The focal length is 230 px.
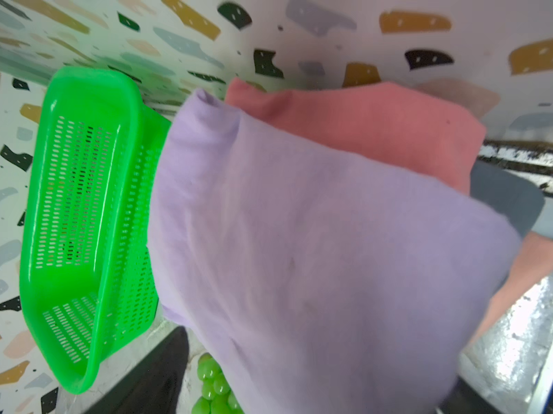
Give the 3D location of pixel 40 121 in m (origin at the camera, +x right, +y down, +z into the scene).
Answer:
(-0.358, -0.122, 0.377)

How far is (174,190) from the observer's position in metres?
0.162

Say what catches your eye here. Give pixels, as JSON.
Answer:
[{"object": "pink shirt", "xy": [377, 125]}]

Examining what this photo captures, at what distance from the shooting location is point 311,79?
0.628ft

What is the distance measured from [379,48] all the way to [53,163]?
48.8cm

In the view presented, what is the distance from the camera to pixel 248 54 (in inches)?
7.43

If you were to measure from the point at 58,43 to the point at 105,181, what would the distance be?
0.209m

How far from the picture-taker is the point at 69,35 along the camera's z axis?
0.855ft

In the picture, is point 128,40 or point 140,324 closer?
point 128,40

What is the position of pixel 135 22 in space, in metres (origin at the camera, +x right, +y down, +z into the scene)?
(-0.114, -0.141, 0.196)

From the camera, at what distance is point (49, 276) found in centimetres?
42.5

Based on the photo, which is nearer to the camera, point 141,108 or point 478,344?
point 478,344

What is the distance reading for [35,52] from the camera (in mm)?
362

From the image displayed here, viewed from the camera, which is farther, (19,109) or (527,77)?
(19,109)

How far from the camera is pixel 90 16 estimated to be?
0.684 ft

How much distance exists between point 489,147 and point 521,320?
5.10 inches

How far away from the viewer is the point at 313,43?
0.485ft

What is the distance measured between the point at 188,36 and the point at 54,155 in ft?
1.139
